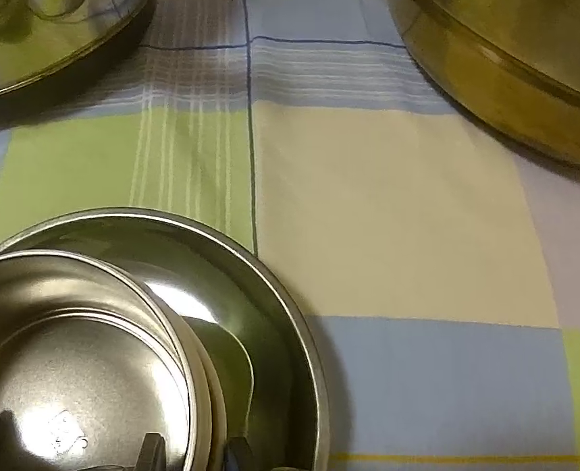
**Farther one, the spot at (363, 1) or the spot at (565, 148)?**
The spot at (363, 1) is further away.

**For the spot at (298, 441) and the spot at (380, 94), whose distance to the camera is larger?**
The spot at (380, 94), it's more distant.

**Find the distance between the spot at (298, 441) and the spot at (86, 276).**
About 11.2 cm, straight-line.

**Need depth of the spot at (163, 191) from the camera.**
Estimated at 29.3 cm.

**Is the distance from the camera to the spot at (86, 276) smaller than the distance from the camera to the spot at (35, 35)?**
Yes.

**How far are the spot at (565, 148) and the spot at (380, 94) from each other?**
About 12.8 cm, straight-line.

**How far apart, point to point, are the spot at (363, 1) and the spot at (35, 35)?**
26.1 cm

